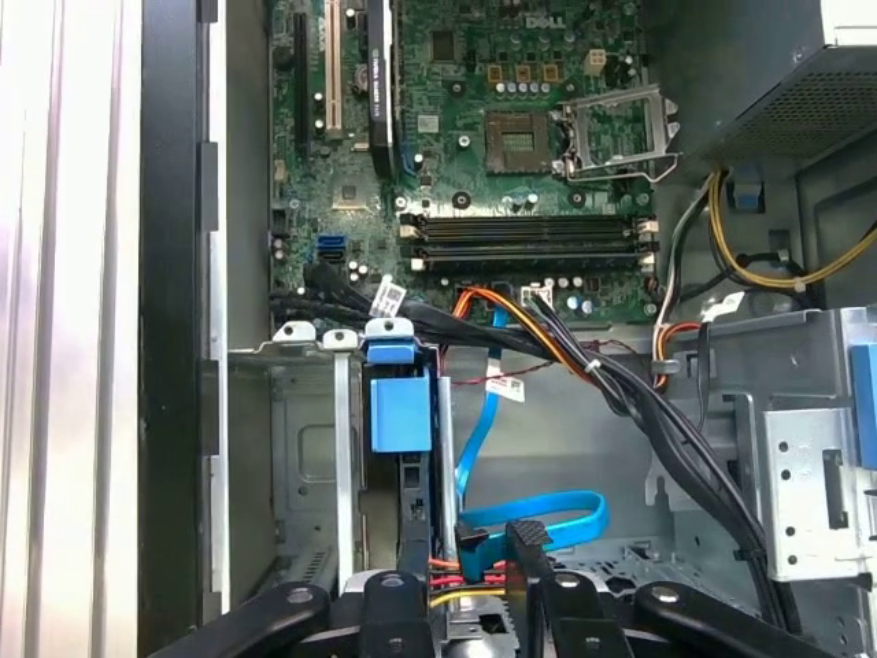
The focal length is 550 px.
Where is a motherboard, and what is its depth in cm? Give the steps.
Location: (463, 143)
Opposite edges: (273, 160), (653, 162)
Size in pixels = sqrt((653 - 273)^2 + (162 - 160)^2) = 380 px
Real size ≈ 24.0 cm
Distance from the camera = focal length * real size / size in pixels = 550 * 24.0 / 380 = 34.7 cm
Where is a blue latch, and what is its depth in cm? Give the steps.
Location: (863, 355)
Opposite edges: (863, 344), (863, 466)
Size in pixels = 466 - 344 = 122 px
Real size ≈ 4.4 cm
Distance from the camera = focal length * real size / size in pixels = 550 * 4.4 / 122 = 19.8 cm
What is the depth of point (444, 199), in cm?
35.0
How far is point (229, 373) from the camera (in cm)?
19.1
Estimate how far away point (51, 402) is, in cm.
34.4
